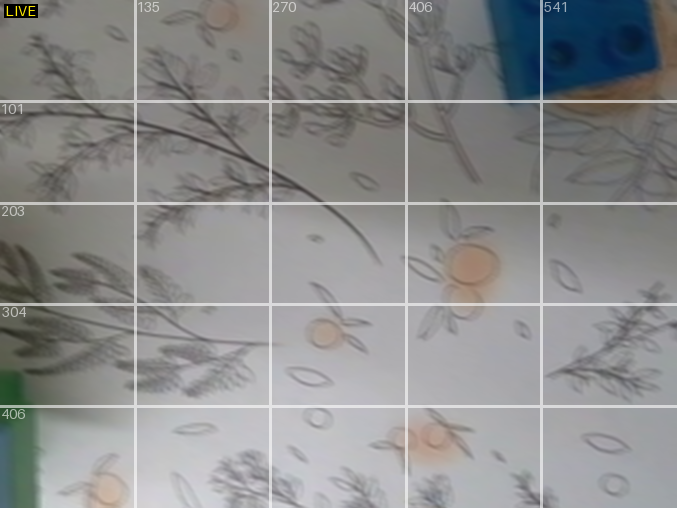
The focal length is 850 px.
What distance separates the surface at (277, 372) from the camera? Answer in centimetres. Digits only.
22.8

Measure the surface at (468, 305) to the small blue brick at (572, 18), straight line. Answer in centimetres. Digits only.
7.6

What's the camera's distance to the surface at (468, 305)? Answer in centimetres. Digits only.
23.1

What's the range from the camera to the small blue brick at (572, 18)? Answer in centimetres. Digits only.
20.8

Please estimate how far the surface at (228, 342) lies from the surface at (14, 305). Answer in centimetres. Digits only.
6.0

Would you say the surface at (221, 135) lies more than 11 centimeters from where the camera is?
Yep

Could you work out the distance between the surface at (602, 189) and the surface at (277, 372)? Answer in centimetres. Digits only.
9.7

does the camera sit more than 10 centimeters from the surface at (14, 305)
Yep

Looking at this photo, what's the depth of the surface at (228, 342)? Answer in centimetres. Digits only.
22.7

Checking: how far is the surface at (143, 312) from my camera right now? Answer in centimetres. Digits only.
22.5

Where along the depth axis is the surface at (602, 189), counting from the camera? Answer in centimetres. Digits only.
23.1

